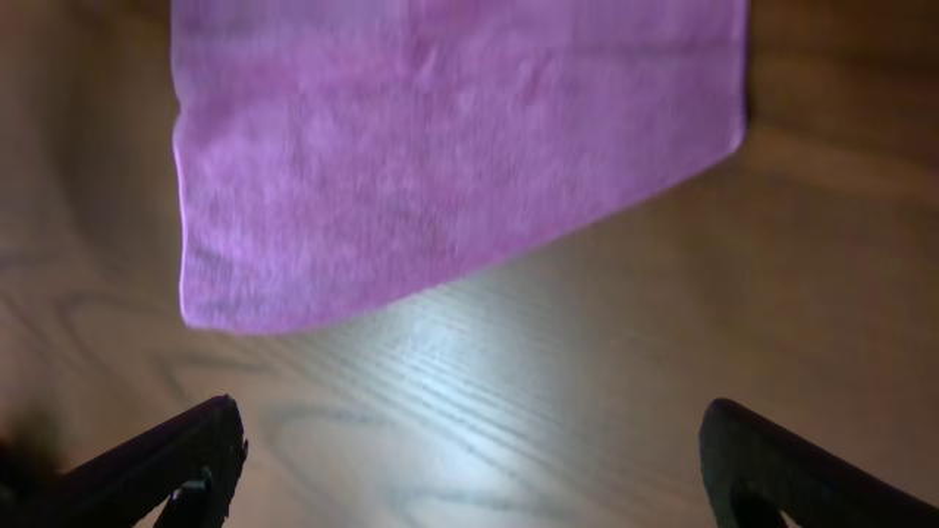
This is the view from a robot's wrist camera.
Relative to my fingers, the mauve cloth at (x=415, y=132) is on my left.
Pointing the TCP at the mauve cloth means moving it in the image up.
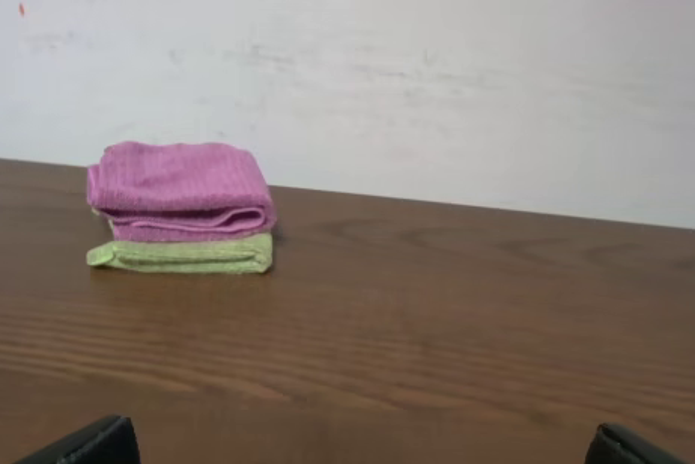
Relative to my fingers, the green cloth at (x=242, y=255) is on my left.
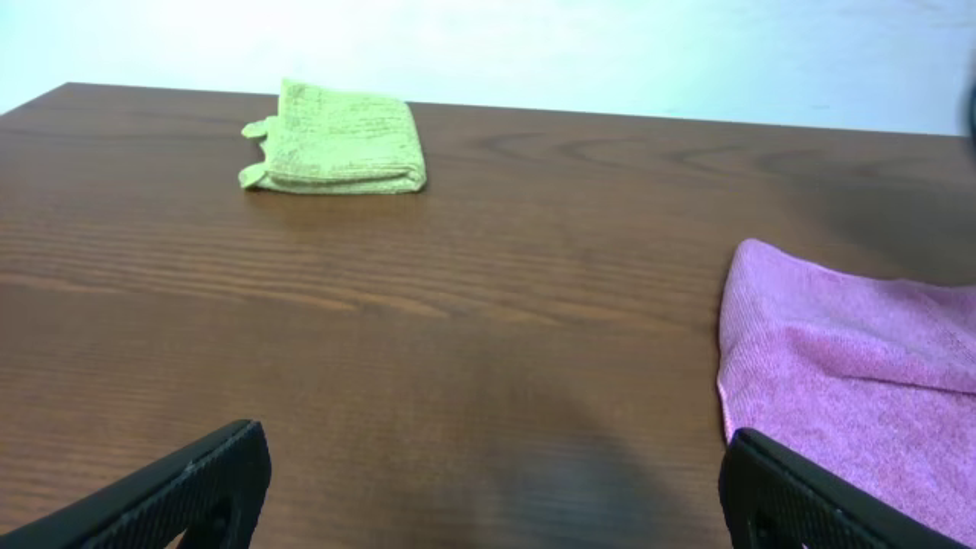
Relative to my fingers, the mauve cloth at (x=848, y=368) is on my right.
